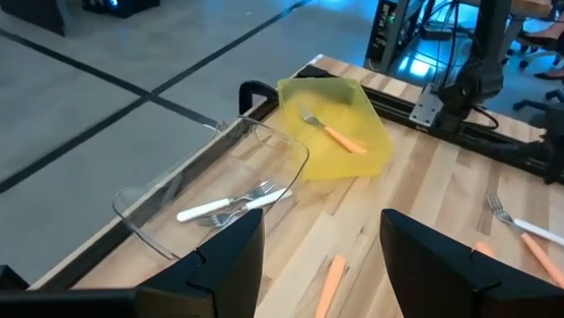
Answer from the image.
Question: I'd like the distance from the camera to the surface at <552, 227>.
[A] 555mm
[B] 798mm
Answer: A

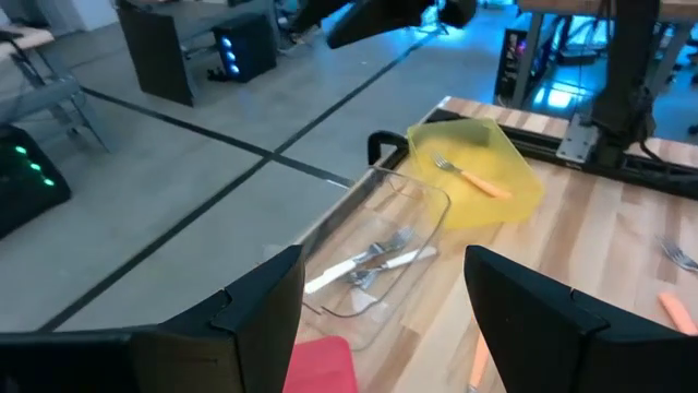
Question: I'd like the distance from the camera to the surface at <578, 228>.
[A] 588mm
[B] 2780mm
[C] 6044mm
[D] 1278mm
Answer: A

